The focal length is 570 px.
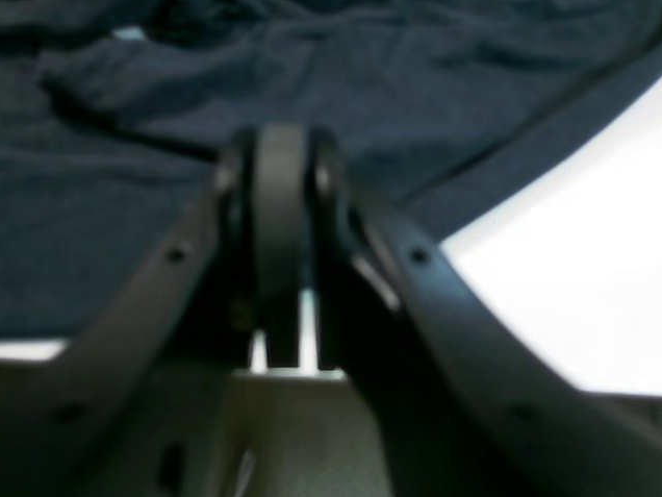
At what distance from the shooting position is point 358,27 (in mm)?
259

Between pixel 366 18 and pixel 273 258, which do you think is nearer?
pixel 273 258

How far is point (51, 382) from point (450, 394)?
43 mm

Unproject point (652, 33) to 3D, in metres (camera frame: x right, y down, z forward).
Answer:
(0.162, -0.109, 0.292)

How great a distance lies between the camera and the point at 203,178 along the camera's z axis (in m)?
0.221

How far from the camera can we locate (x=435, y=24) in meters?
0.272

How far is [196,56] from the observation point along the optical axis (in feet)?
0.770

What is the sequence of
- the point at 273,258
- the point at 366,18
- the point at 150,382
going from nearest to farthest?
the point at 150,382 < the point at 273,258 < the point at 366,18

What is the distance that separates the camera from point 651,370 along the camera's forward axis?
0.229 m

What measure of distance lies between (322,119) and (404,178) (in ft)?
0.142

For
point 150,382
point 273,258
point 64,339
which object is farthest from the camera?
point 64,339

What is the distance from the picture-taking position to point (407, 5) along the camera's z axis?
0.270m

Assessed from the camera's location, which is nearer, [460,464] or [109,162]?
[460,464]

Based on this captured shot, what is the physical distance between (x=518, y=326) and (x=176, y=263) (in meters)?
0.174

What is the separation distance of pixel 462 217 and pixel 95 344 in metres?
0.186

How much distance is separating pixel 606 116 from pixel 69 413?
0.875 feet

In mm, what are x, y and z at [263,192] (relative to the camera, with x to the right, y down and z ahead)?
(-11, -9, 94)

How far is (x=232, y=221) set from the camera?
0.300ft

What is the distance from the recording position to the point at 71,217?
0.207 metres

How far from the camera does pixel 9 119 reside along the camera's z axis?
217 millimetres

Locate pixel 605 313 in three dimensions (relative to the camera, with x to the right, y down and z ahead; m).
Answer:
(0.108, 0.025, 0.234)

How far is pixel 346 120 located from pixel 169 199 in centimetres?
8.2

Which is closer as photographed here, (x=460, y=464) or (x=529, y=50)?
(x=460, y=464)
